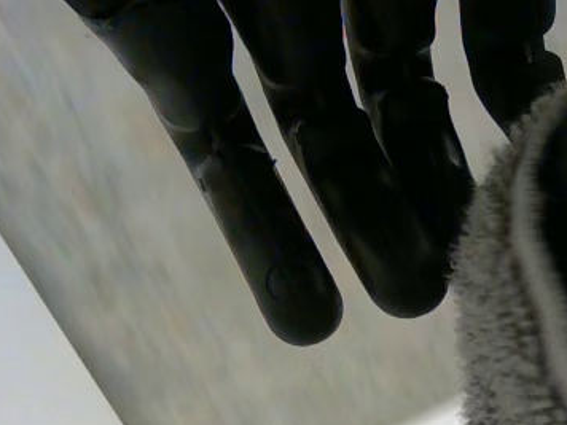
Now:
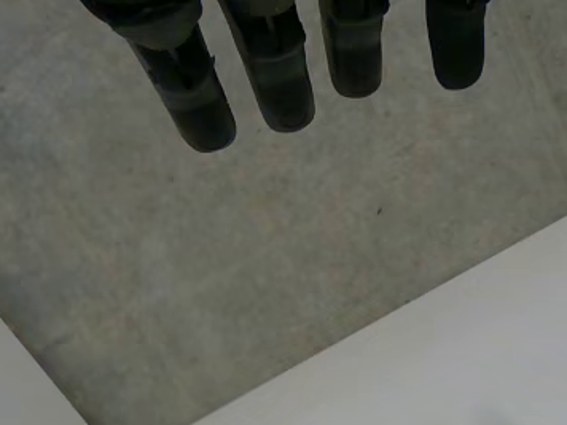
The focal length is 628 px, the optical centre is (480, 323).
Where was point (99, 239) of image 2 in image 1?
[195, 339]
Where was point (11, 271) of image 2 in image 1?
[121, 363]
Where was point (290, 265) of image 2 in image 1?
[354, 365]
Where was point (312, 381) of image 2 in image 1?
out of view
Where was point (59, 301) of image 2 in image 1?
[157, 390]
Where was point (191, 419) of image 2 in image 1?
out of view
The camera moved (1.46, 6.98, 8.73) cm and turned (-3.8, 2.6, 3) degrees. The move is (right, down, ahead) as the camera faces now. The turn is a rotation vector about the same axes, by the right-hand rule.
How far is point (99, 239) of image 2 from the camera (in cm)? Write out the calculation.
Match in image 1: (195, 339)
Lens distortion: small
With the camera's turn undone = (195, 339) rotated by (3.8, -2.6, -3) degrees = (160, 313)
Parallax in y = 313 - 239 = 74 px
Pixels from centre = 313 - 323 = -10 px
Depth = (focal length * move down - pixels from centre * move ahead) / parallax = (628 * 6.98 - (-10) * 8.73) / 74 = (4383.44 - (-87.3)) / 74 = 4470.74 / 74 = 60.4 cm
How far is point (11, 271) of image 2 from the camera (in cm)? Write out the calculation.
Match in image 1: (121, 363)
Lens distortion: too large to triangulate
Depth ~ 58.2 cm
